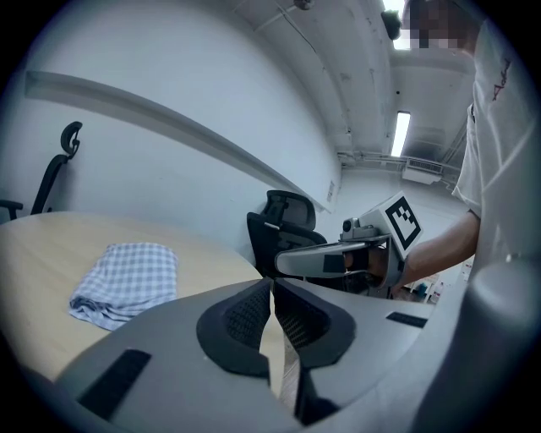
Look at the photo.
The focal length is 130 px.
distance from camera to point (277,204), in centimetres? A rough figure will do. 64
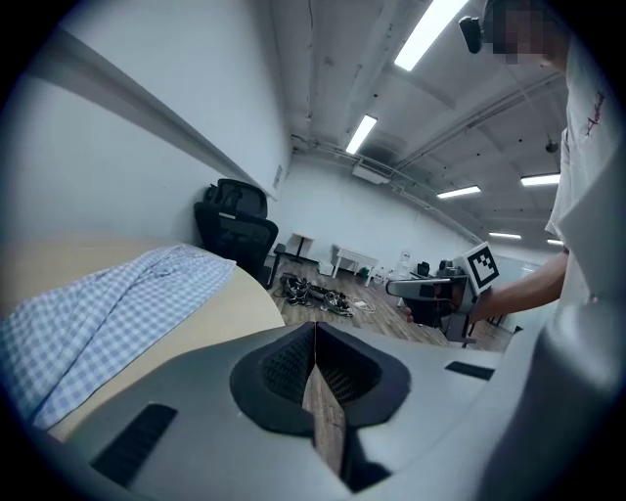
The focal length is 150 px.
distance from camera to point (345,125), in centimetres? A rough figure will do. 247
